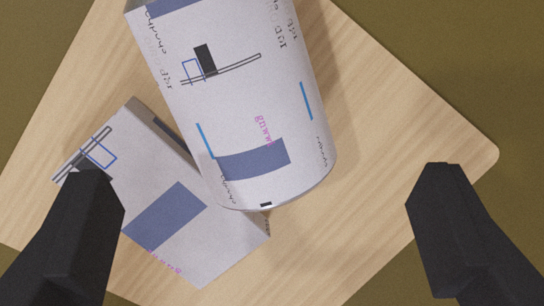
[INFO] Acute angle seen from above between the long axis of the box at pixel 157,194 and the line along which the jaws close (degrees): 49
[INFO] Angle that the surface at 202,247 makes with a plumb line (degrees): 90
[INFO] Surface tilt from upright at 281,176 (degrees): 79
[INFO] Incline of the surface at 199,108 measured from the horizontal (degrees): 28
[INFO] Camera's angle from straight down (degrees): 25
